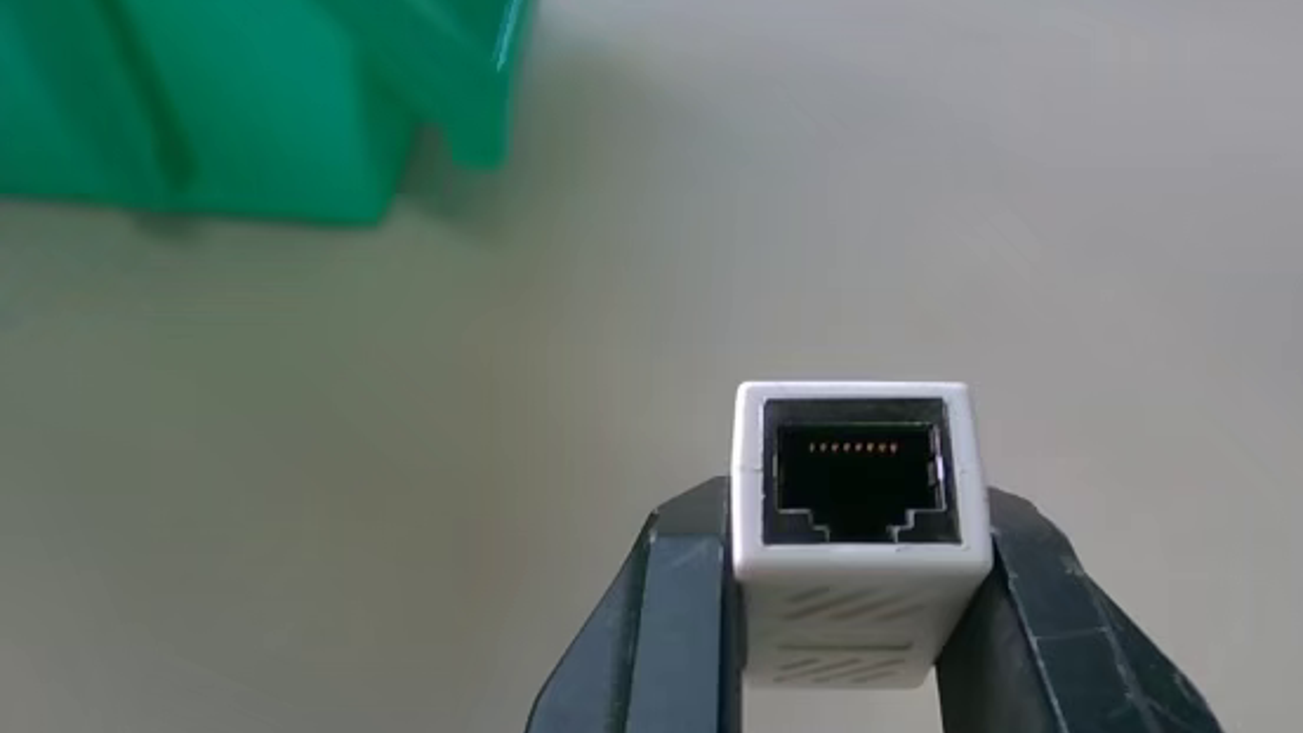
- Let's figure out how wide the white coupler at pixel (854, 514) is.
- 0.021m wide.
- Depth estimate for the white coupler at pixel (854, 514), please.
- Looks like 0.080m.
